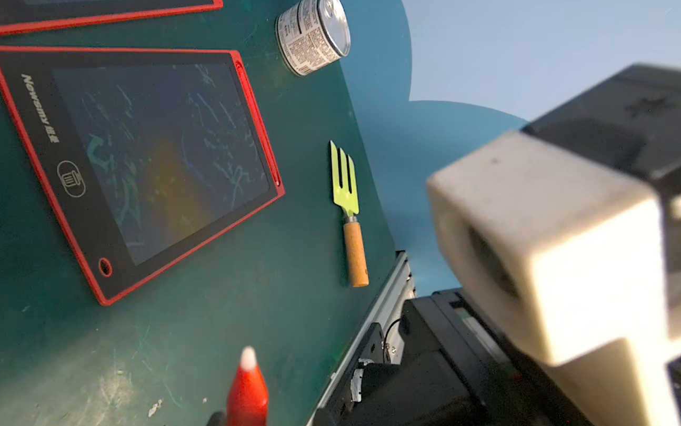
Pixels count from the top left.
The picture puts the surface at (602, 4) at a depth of 50.0 cm.
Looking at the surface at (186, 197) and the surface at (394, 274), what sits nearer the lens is the surface at (186, 197).
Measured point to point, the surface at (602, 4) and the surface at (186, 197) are 54.0 cm apart.
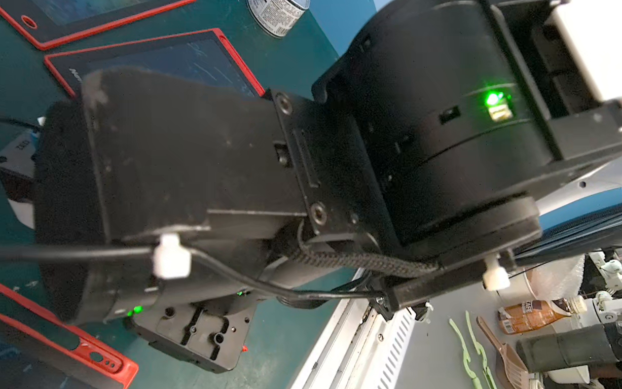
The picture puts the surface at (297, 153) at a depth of 11.2 cm.
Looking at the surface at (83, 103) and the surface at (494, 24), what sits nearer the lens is the surface at (83, 103).
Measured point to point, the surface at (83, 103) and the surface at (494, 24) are 12.1 cm apart.
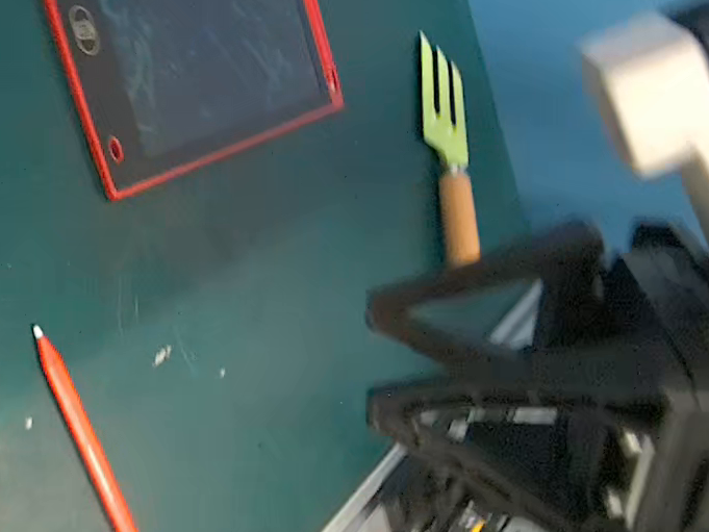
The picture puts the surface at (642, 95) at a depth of 20.1 cm.
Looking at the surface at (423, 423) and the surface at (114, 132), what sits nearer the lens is the surface at (423, 423).
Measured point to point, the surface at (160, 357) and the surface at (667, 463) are 18.3 cm apart.
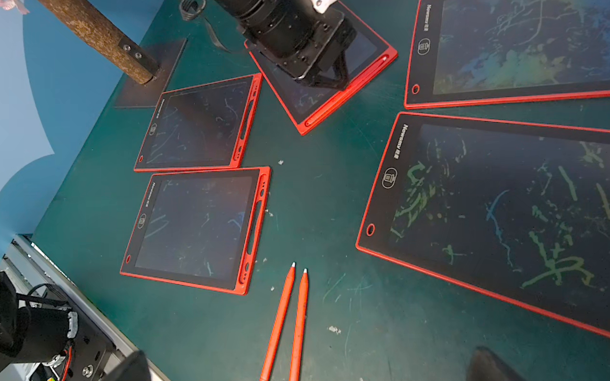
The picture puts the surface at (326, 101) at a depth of 40.0 cm.
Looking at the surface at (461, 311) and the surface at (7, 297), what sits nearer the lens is the surface at (461, 311).
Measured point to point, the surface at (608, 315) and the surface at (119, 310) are 51.0 cm apart.
